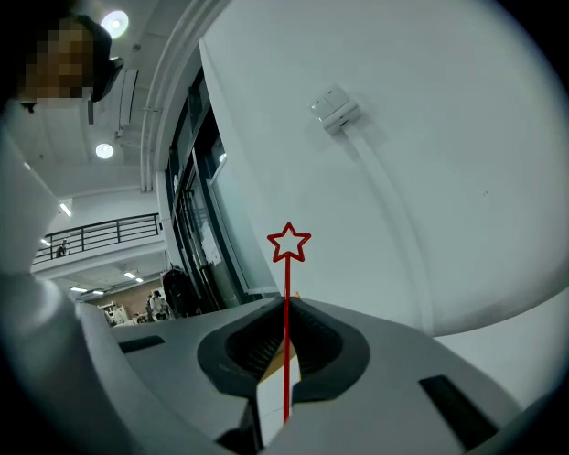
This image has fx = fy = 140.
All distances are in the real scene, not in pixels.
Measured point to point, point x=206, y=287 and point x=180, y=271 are 0.99 m apart.
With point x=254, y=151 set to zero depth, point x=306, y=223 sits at -0.07 m.
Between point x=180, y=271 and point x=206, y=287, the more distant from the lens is point x=180, y=271.
